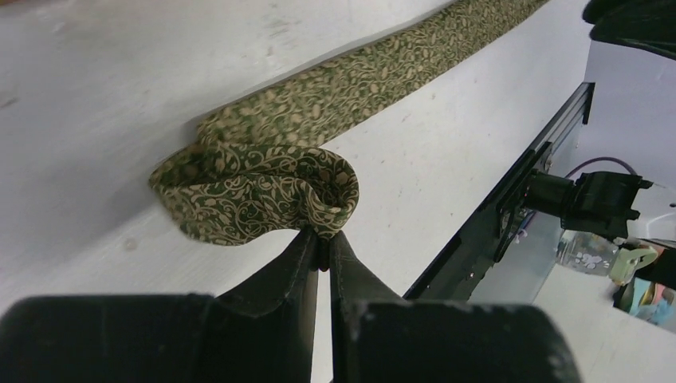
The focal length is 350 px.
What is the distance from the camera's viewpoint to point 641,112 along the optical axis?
64.6cm

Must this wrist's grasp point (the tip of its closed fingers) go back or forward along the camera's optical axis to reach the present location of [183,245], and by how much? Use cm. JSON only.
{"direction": "forward", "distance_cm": 3.5}

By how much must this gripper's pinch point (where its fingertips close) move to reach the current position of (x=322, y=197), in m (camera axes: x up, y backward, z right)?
(0.016, 0.007, 0.000)

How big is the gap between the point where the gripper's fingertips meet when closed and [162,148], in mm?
88

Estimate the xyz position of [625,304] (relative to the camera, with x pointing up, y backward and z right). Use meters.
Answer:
(-0.780, -2.451, 2.082)

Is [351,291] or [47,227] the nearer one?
[351,291]

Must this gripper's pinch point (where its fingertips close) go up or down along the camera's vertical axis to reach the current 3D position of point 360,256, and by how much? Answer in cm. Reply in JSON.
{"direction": "down", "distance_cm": 3.6}

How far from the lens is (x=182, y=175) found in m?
0.16

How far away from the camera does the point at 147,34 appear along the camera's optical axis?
0.14 meters

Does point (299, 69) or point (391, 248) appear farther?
point (391, 248)

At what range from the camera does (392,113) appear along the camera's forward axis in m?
0.28

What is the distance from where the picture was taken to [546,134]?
58.0 cm

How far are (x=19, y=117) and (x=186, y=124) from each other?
0.06 meters

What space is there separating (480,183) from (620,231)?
207 millimetres

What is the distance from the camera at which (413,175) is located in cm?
32.3

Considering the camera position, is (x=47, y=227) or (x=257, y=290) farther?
(x=47, y=227)

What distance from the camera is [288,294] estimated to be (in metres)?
0.08

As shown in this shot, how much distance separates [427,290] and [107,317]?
42.9cm

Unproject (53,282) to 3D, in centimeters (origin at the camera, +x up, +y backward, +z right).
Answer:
(-3.8, -14.7, -12.2)

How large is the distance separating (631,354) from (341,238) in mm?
2990

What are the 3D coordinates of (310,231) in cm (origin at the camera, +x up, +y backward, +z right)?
(-1.4, -13.2, -1.0)

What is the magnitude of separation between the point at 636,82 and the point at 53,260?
858 millimetres

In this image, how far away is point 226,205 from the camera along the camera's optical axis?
0.14 metres

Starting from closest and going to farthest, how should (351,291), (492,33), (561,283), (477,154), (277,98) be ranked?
(351,291), (277,98), (492,33), (477,154), (561,283)

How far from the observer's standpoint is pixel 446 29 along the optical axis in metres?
0.27

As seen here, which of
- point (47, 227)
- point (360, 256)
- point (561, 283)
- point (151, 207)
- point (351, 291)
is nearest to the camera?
point (351, 291)
